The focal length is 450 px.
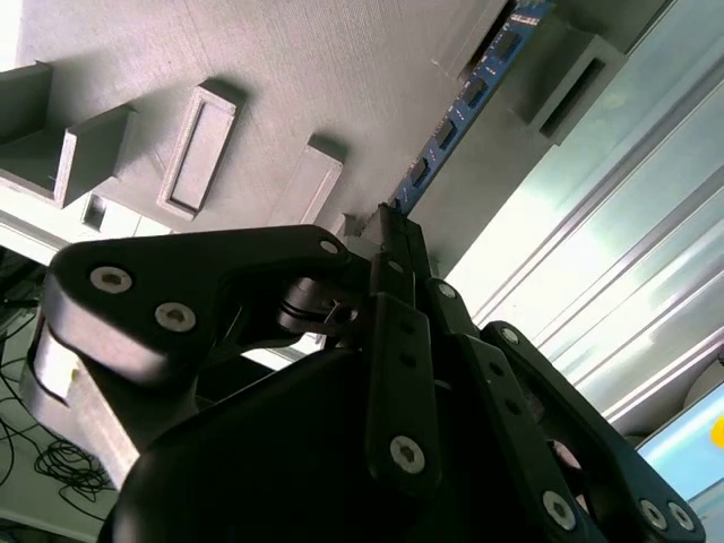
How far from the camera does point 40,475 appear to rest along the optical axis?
5.054 ft

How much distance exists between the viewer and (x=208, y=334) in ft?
0.239

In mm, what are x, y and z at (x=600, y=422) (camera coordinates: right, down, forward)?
(54, 34, 100)

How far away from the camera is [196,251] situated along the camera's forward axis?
8.8cm

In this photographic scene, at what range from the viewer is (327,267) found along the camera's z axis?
10.6 cm

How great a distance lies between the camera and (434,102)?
0.586 feet

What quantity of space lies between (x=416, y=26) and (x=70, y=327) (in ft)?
0.500

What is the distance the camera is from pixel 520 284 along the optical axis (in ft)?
0.758

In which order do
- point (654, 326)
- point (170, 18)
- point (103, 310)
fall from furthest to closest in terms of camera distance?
point (654, 326) → point (170, 18) → point (103, 310)

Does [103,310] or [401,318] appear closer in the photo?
[103,310]

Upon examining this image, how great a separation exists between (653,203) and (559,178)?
0.156 ft

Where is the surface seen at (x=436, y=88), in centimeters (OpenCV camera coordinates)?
(3.0, -7.1, 17.6)

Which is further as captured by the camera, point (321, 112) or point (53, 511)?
point (53, 511)

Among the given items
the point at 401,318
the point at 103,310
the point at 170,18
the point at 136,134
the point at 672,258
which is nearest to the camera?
the point at 103,310

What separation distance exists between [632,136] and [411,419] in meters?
0.179

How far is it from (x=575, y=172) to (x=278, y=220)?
0.134 metres

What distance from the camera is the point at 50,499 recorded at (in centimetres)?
160.7

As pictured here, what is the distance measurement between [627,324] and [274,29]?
22.8 cm

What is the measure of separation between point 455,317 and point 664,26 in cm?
14.7

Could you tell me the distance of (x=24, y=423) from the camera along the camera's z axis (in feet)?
4.773

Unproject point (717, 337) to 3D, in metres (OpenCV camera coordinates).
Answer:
(0.197, 0.038, 0.244)

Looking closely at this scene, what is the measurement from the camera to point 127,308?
2.73 inches

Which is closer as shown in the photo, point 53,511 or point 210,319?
point 210,319
